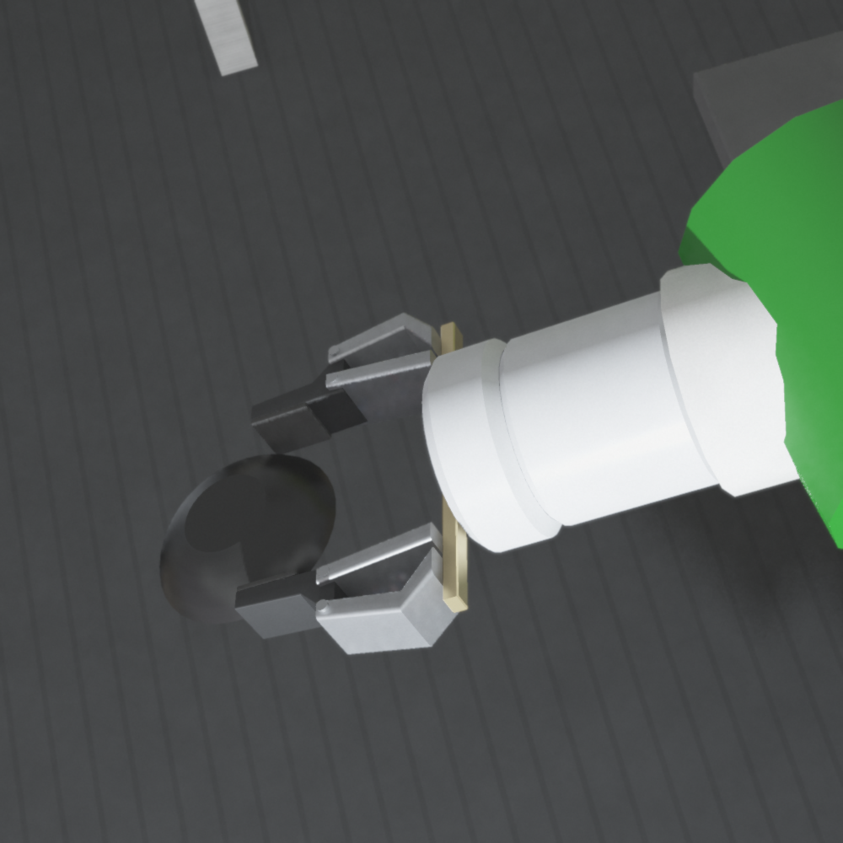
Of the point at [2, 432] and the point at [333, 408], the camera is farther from the point at [2, 432].
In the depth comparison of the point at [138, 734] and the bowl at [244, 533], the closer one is the bowl at [244, 533].
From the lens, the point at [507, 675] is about 1.71 meters away.
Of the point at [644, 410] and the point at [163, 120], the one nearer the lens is the point at [644, 410].
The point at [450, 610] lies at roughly 0.64 meters from the camera.
